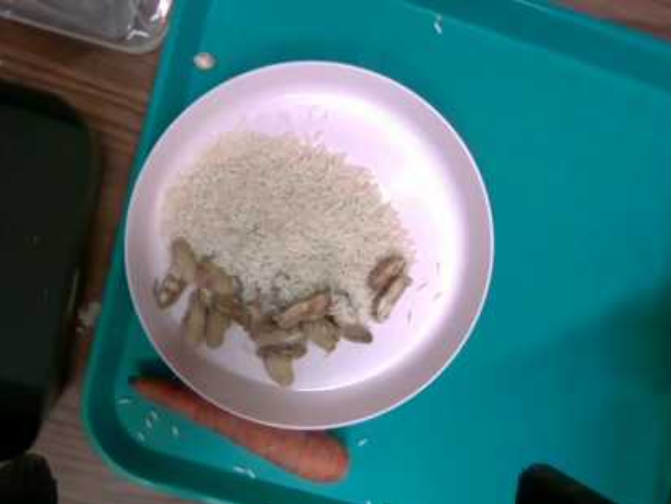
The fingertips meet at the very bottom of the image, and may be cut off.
Depth aside, aligning with the white plate at [302, 97] needs a move of 0.01 m to the right and 0.04 m up.
Centering the tool tip on the carrot at [305, 452] calls for a sideways translation of 0.01 m to the right.
I need to move sideways to line up with the teal tray at [619, 130], and the move is 0.18 m to the right.
The axial distance from the jaws to the carrot at [305, 452] is 0.15 m.
